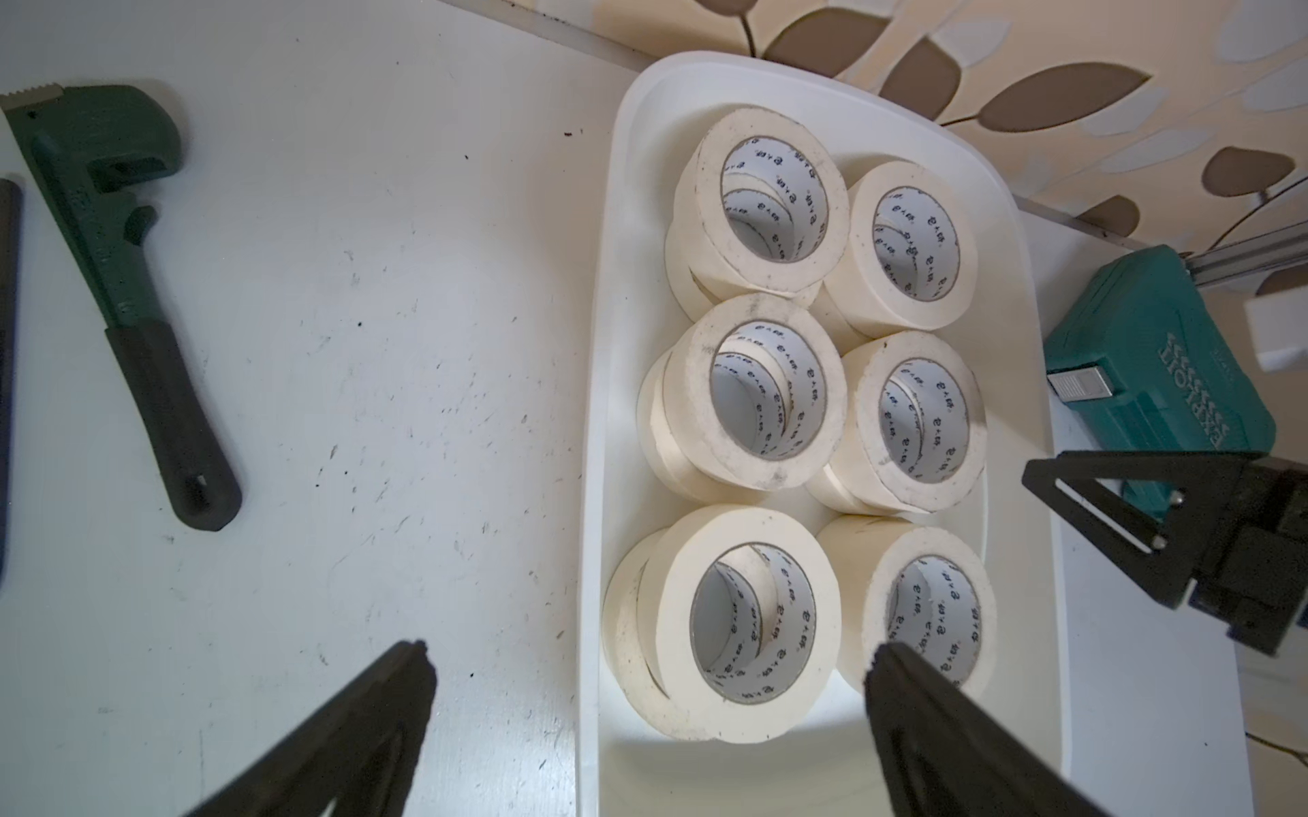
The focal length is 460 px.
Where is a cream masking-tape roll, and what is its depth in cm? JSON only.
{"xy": [746, 696], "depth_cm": 25.1}
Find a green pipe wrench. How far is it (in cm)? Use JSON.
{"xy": [125, 143], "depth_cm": 23.5}
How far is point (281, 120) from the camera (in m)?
0.277
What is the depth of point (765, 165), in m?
0.313
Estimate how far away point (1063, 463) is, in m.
0.254
